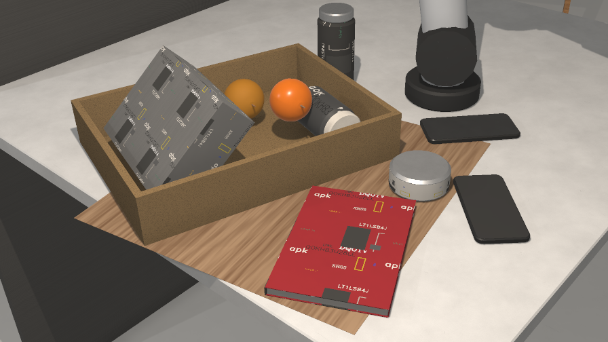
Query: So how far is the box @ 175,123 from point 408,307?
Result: 38.9 centimetres
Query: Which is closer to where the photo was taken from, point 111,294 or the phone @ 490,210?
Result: the phone @ 490,210
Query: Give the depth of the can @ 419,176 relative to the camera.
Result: 95.6 centimetres
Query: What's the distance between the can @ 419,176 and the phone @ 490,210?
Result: 10.3 centimetres
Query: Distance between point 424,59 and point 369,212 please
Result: 33.4 centimetres
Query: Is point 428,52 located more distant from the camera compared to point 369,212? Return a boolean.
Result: true
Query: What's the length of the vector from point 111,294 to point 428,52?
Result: 99.5 centimetres
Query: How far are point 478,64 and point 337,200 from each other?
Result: 52.7 centimetres
